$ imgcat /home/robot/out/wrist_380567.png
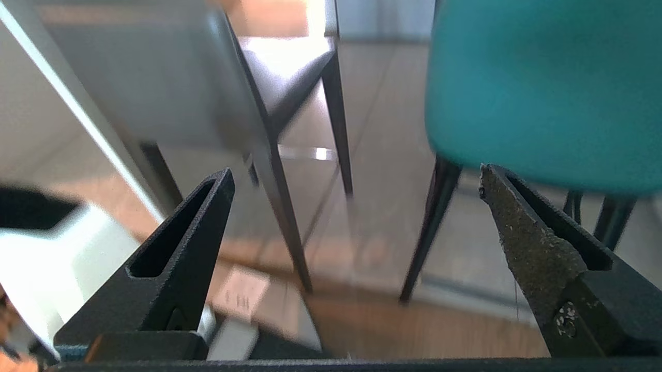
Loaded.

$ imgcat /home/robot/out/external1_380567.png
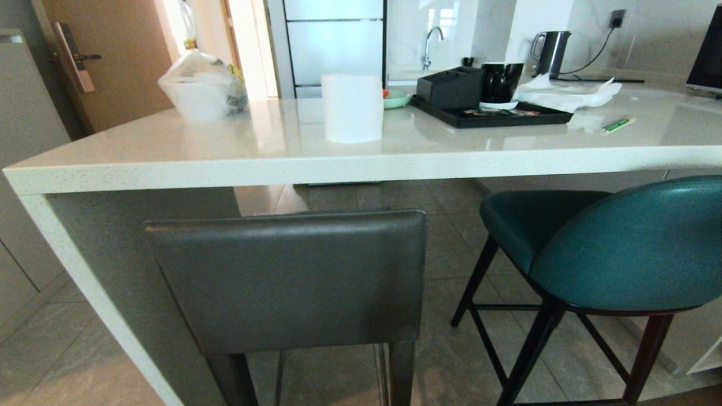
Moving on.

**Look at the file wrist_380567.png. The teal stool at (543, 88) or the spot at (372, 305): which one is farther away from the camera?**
the spot at (372, 305)

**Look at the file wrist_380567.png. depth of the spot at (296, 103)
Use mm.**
679 millimeters

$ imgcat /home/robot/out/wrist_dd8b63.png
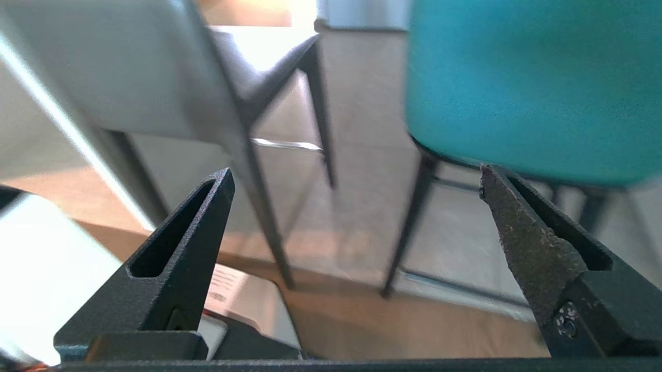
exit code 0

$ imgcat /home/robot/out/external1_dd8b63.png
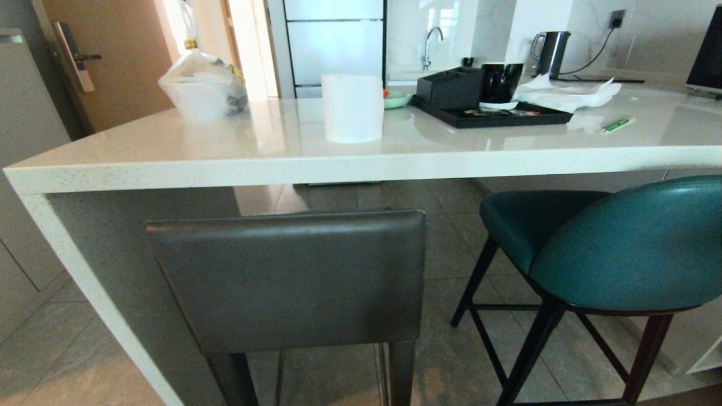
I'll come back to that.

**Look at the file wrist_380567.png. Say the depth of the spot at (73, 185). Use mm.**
1456 millimeters

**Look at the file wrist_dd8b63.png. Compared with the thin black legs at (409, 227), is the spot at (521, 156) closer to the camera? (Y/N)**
Y

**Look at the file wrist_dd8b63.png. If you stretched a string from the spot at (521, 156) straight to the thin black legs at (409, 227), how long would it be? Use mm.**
296 millimeters

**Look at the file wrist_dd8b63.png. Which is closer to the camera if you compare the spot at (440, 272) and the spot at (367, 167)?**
the spot at (440, 272)

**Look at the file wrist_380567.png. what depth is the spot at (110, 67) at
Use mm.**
549 millimeters

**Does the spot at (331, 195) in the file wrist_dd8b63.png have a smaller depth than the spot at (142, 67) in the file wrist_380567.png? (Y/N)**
N

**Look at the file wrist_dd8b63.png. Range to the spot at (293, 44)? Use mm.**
753 millimeters

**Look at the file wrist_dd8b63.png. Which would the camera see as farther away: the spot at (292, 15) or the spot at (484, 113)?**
the spot at (292, 15)

